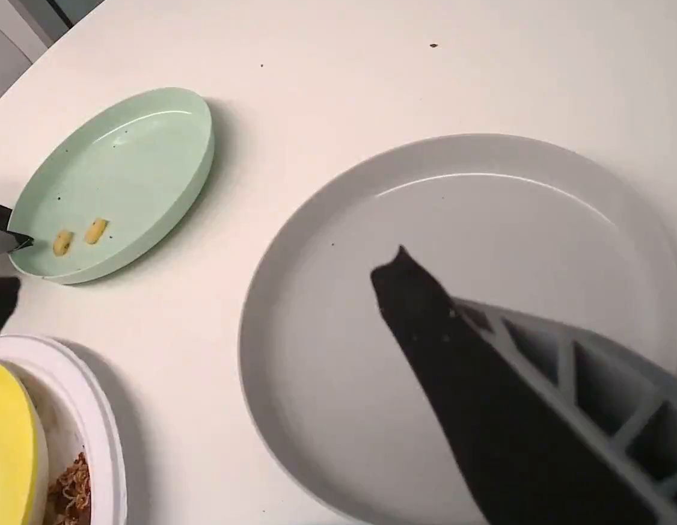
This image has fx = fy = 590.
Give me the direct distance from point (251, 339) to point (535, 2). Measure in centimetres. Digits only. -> 27.6
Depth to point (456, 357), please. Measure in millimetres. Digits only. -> 96
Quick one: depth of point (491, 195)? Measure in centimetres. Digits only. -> 30.6
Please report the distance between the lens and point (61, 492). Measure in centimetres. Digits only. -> 28.2
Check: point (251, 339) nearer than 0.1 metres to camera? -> no
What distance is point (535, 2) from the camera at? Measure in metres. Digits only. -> 0.372
